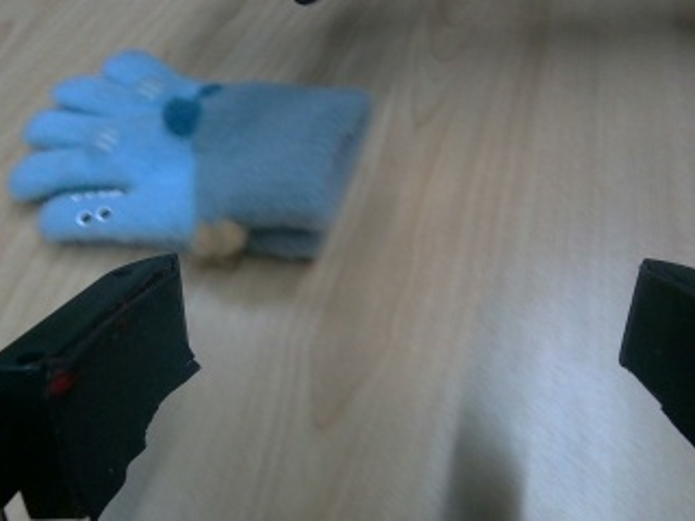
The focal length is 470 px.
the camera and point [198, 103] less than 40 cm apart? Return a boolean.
true
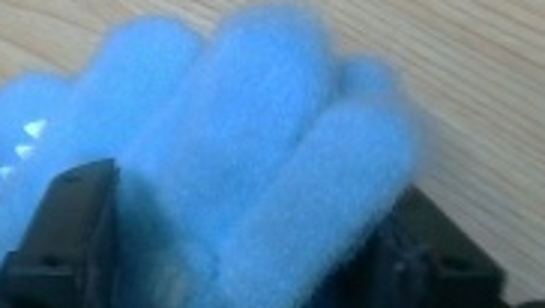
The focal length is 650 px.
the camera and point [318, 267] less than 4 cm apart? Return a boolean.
false
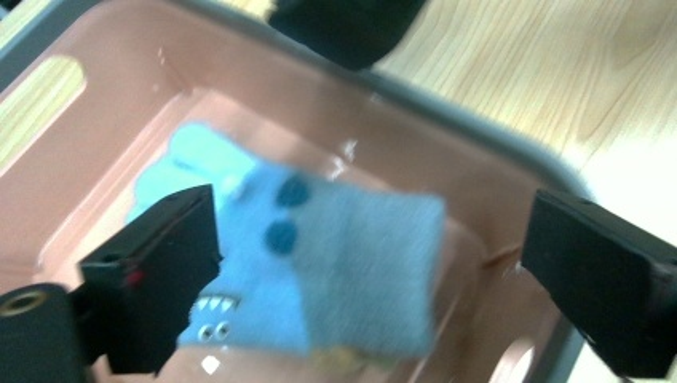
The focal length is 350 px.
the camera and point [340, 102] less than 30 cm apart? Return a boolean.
true
